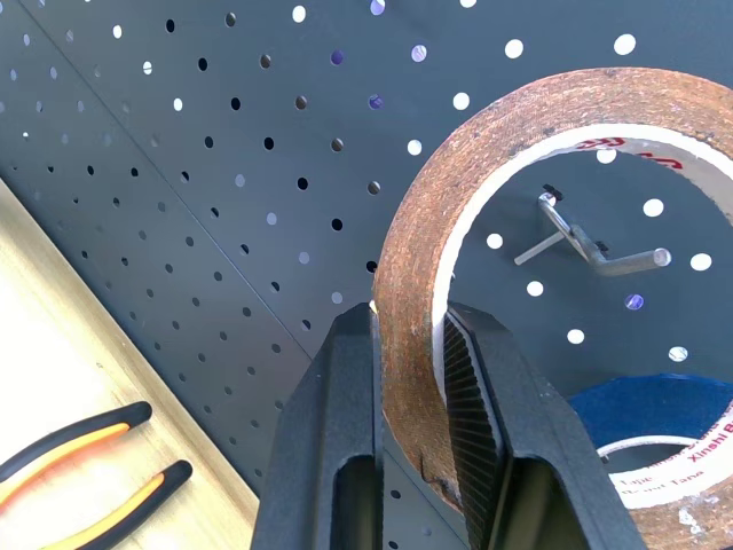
Operator: Find the distance between the point at [118, 408] and the camera. Tell me briefly.
Robot: 9.6 inches from the camera.
Operator: Give the 3D distance separating the point at [108, 144] and the point at [54, 125]. Tell me briefly.
Robot: Best guess: 1.7 inches.
Operator: please estimate depth for the point at [361, 85]
Answer in a sentence.
Robot: It's 6.6 inches away.
